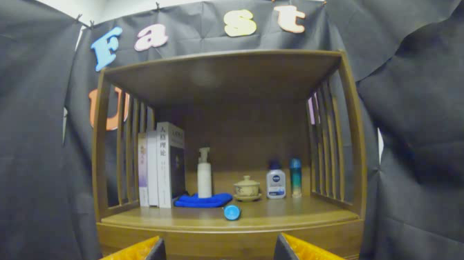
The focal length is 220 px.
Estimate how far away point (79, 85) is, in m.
1.132
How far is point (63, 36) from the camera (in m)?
1.036
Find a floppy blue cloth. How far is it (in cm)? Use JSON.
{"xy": [220, 198], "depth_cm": 62.1}
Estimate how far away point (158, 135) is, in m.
0.613
